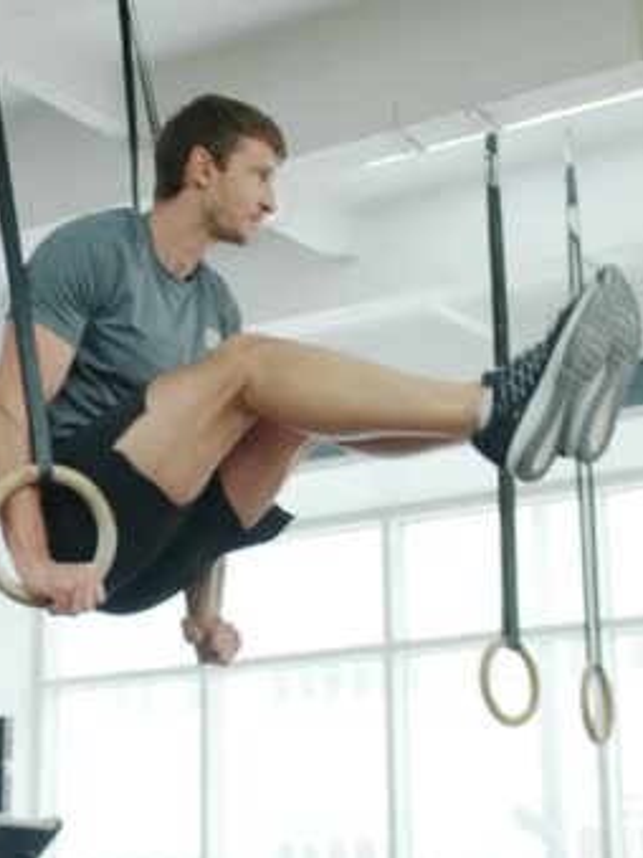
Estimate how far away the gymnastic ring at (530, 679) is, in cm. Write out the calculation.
Opposite edges: (508, 637), (508, 727)
True size ≈ 19.7 cm
Size in the image = 727 - 637 = 90 px
Focal length ≈ 2050 px
Distance from the camera = focal length · true size / size in the image = 2050 · 19.7 / 90 = 448.7 cm
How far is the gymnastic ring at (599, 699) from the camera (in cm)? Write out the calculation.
Opposite edges: (592, 664), (602, 745)
True size ≈ 19.0 cm
Size in the image = √((602 - 592)² + (745 - 664)²) = 82 px
Distance from the camera = focal length · true size / size in the image = 2050 · 19.0 / 82 = 475.0 cm
